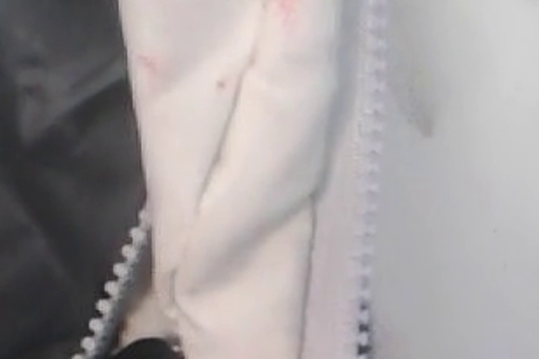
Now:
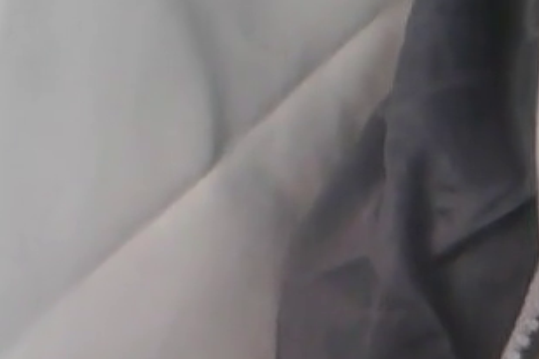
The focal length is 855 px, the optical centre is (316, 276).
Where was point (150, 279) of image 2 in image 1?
out of view
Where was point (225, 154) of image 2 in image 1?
out of view
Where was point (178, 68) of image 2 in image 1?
out of view
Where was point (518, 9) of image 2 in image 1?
out of view
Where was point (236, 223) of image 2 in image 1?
out of view
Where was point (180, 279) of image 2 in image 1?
out of view
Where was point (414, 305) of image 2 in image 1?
out of view
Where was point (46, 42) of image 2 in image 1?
out of view
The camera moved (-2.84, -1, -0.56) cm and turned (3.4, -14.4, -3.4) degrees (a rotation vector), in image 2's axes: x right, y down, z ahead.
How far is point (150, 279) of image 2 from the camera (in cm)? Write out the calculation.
Same point in image 1: out of view, so can't triangulate
Estimated depth ≈ 16.8 cm
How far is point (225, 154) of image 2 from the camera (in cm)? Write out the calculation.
Same point in image 1: out of view, so can't triangulate
Estimated depth ≈ 17.8 cm
